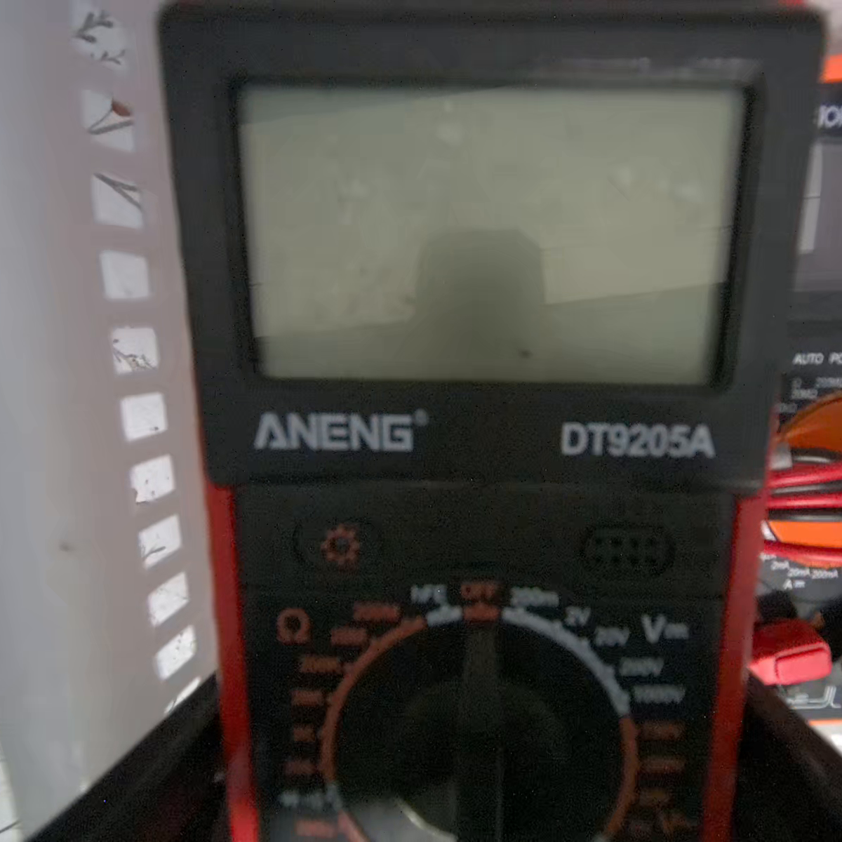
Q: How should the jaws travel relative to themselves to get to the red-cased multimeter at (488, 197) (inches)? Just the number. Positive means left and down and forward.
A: [-0.1, -3.3, -0.1]
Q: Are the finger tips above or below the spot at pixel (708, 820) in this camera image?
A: above
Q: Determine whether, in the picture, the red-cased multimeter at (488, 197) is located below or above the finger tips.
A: above
